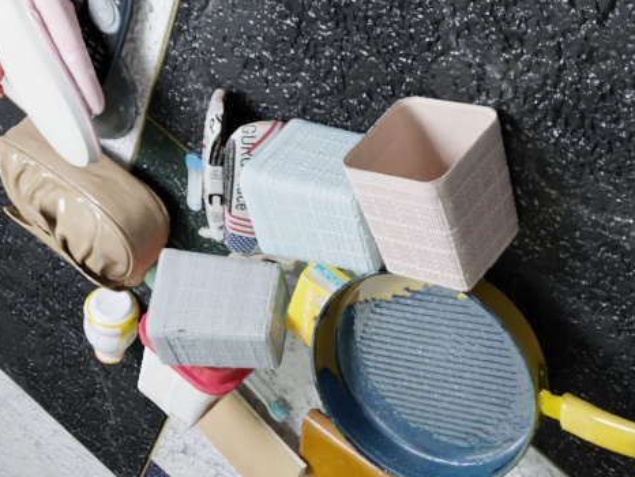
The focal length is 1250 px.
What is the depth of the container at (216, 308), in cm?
115.6
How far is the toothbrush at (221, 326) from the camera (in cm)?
134.7
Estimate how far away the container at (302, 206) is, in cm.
99.5
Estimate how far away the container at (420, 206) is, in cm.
91.4
